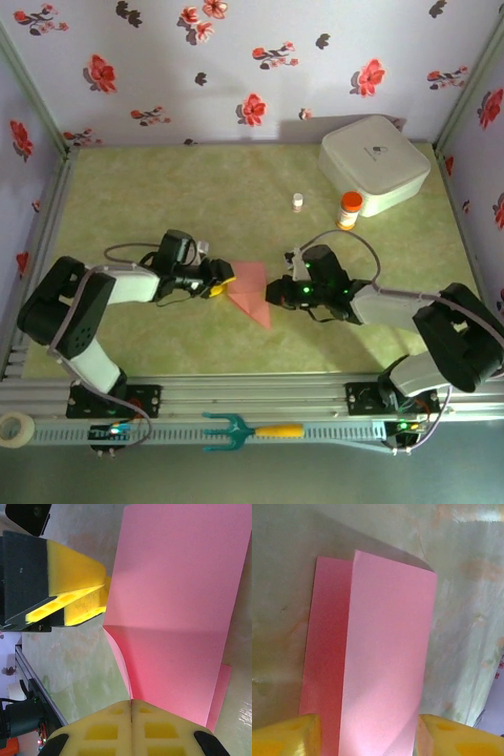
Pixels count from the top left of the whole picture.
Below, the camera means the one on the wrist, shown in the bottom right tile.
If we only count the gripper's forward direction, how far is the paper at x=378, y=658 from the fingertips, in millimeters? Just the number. 13
